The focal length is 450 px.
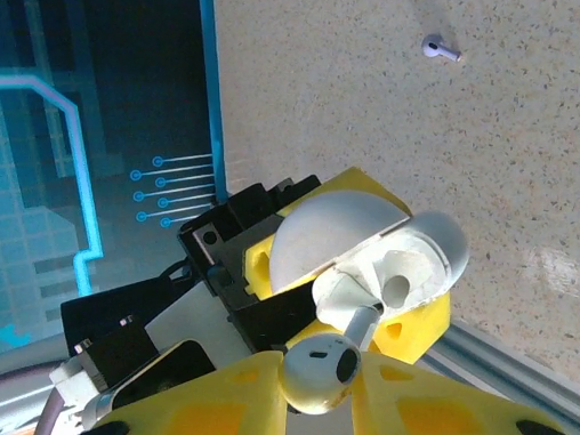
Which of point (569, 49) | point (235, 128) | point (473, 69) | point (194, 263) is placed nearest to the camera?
point (194, 263)

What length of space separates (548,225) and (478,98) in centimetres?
9.9

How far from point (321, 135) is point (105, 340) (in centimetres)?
36.4

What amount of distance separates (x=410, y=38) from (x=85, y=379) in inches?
12.65

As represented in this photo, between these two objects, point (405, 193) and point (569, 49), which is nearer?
point (569, 49)

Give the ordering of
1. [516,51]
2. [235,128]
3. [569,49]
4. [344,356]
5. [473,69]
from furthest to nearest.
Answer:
1. [235,128]
2. [473,69]
3. [516,51]
4. [569,49]
5. [344,356]

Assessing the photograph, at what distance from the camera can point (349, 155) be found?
0.446 m

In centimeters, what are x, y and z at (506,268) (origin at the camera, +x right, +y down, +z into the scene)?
(15.5, 3.7, 31.2)

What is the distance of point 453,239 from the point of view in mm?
112

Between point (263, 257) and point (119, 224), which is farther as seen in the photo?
point (119, 224)

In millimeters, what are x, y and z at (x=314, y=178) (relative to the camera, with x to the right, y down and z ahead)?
(12, -19, 212)

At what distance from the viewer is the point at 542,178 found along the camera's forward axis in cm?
27.6

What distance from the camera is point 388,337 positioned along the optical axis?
0.134m

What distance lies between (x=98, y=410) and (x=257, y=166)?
510mm

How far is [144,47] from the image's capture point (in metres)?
0.713

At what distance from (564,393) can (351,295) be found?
10.08 inches

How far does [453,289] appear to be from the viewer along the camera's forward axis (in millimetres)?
359

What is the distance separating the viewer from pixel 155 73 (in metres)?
0.733

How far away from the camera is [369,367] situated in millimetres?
80

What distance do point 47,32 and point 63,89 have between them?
0.080m

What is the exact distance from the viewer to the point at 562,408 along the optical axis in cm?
29.6

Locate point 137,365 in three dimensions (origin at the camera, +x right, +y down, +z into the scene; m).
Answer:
(-0.054, 0.052, 0.161)

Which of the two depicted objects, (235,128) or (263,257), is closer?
(263,257)
